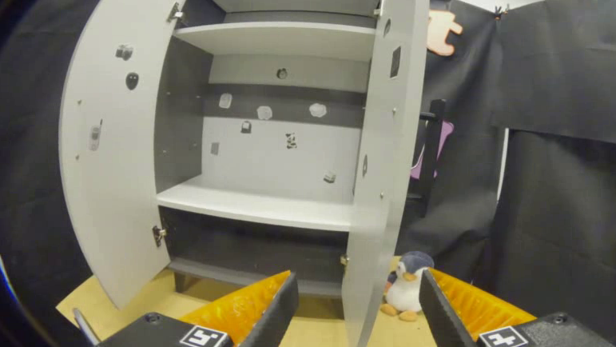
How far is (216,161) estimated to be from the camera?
75.9 centimetres

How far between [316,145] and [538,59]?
35.83 inches

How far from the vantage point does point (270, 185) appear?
757 mm

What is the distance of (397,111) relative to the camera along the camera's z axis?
0.24 meters

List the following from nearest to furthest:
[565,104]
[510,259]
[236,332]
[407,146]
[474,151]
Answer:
[236,332], [407,146], [565,104], [510,259], [474,151]

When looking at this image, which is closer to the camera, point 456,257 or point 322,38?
point 322,38

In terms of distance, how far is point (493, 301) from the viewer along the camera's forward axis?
80 millimetres

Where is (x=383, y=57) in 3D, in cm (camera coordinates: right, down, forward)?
(10.7, -19.9, 33.7)

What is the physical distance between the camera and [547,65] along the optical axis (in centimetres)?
52.2

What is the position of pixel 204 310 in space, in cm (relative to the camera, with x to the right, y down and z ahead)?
(-5.2, 7.1, 9.7)

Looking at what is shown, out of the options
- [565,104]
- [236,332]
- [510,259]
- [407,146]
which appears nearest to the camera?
[236,332]

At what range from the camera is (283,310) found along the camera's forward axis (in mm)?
116

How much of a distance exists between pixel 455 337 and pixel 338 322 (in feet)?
1.93

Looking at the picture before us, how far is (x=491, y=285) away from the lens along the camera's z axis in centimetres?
73.5

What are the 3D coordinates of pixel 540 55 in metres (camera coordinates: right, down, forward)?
(0.825, -0.517, 0.545)

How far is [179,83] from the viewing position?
0.55 meters

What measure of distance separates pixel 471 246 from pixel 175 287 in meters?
1.20

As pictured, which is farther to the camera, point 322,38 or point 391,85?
point 322,38

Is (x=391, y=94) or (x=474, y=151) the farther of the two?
(x=474, y=151)

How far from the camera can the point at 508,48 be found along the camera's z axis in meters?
0.71

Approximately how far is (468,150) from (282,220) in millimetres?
824

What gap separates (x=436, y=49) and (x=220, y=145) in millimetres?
923

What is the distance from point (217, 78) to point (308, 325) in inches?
31.92
